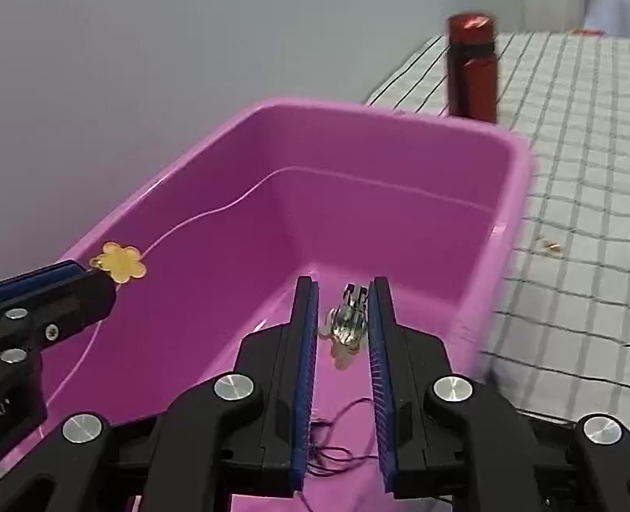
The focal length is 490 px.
- Using depth, how far is pixel (502, 278) from the yellow flower charm at (121, 261)? Reply in plain English.
- ~18.0 cm
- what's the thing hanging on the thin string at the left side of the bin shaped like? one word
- Flower
- Distance from pixel (192, 354) to pixel (132, 386)? Reply in plain English.
- 6.9 cm
- how far between pixel (1, 210) and pixel (272, 220)
Reply in plain English.
- Somewhere around 24.8 cm.
- Going by depth from the camera, is the yellow flower charm at (121, 261) the nearer one relative to pixel (272, 220)?
- yes
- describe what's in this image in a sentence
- A black two-jaw gripper reaches into a pink plastic bin holding a small shiny metallic item and some dark cord, with a checked tablecloth and a red cylinder behind it.
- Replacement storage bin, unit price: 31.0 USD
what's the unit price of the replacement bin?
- The replacement bin costs 31.0 USD.
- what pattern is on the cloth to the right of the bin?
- It has a grid of dark and grey lines on a white background.
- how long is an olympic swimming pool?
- 50 metres
